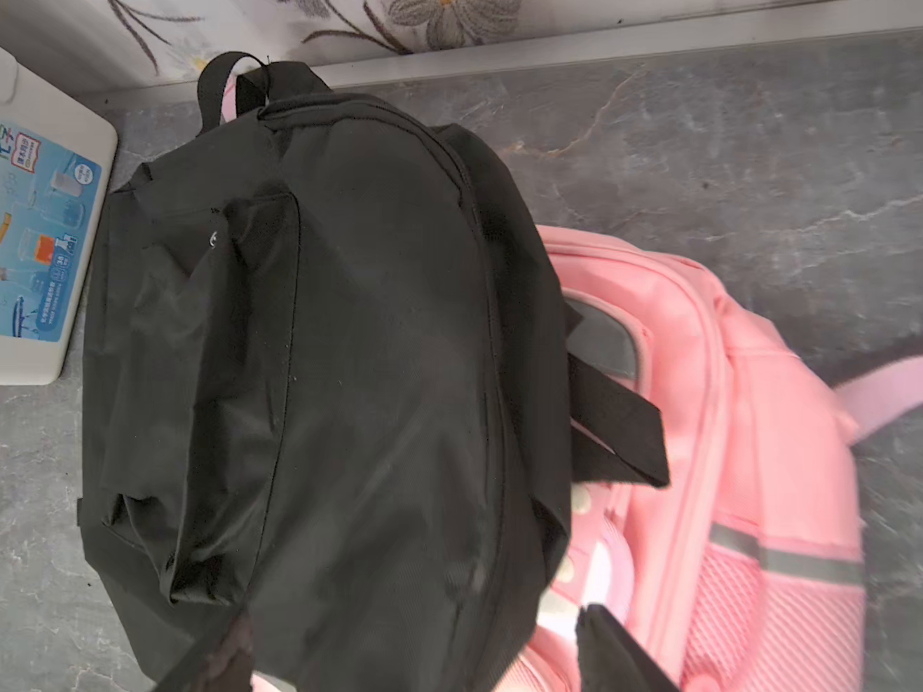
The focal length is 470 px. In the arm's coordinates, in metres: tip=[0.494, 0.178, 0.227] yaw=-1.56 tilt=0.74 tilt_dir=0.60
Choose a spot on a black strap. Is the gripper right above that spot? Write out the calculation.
Black strap: pixel (614, 421)
Where the gripper would land: (508, 551)
Gap right in the picture ≈ 0.033 m
Gap up in the picture ≈ 0.043 m
Picture right, in the arm's axes = (cos(yaw), sin(yaw)) = (cos(-1.56), sin(-1.56)) = (0.011, -1.000)
Picture up, in the arm's axes = (-sin(yaw), cos(yaw)) = (1.000, 0.011)
Move = gap right * picture right + gap up * picture up = 0.033 * (0.011, -1.000) + 0.043 * (1.000, 0.011) = (0.043, -0.033) m
New position = tip + move = (0.494, 0.178) + (0.043, -0.033) = (0.537, 0.145) m
Length of the move = sqrt(0.043^2 + (-0.033)^2) = 0.054 m
Lined up (within 0.02 m)? 0.054 >= 0.02, so no
